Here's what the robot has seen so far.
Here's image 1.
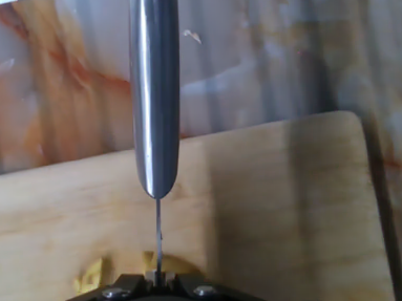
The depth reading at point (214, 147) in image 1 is 32.5 cm.
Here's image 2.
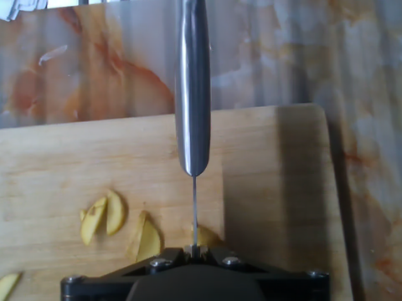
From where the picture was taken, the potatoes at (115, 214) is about 30.7 cm away.
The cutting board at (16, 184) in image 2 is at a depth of 31.7 cm.
